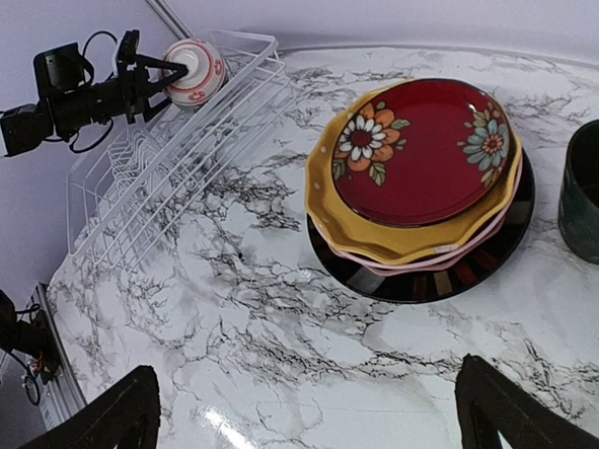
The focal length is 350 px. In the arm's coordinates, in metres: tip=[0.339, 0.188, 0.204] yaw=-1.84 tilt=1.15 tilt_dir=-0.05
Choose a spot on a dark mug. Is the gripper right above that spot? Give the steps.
Dark mug: pixel (597, 196)
Where the gripper would land: (416, 409)
Offset right in the image ≈ 0.201 m
Offset up in the image ≈ 0.135 m
Image right, in the arm's axes = (cos(yaw), sin(yaw)) = (cos(-1.84), sin(-1.84)) = (-0.266, -0.964)
Image up, in the arm's axes = (-sin(yaw), cos(yaw)) = (0.964, -0.266)
Move = offset right × image right + offset up × image up = 0.201 × (-0.266, -0.964) + 0.135 × (0.964, -0.266) = (0.077, -0.230) m
Target = tip + move = (0.339, 0.188) + (0.077, -0.230) = (0.416, -0.042) m
Length of the move = √(0.077² + (-0.230)²) = 0.243 m
Lined up (within 0.02 m)? 0.243 ≥ 0.02, so no
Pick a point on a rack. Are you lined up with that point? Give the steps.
Rack: pixel (129, 193)
Where the gripper would land: (416, 409)
Offset right in the image ≈ -0.293 m
Offset up in the image ≈ 0.249 m
Image right, in the arm's axes = (cos(yaw), sin(yaw)) = (cos(-1.84), sin(-1.84)) = (-0.266, -0.964)
Image up, in the arm's axes = (-sin(yaw), cos(yaw)) = (0.964, -0.266)
Move = offset right × image right + offset up × image up = -0.293 × (-0.266, -0.964) + 0.249 × (0.964, -0.266) = (0.318, 0.216) m
Target = tip + move = (0.339, 0.188) + (0.318, 0.216) = (0.657, 0.404) m
Length of the move = √(0.318² + 0.216²) = 0.384 m
Lined up (within 0.02 m)? 0.384 ≥ 0.02, so no
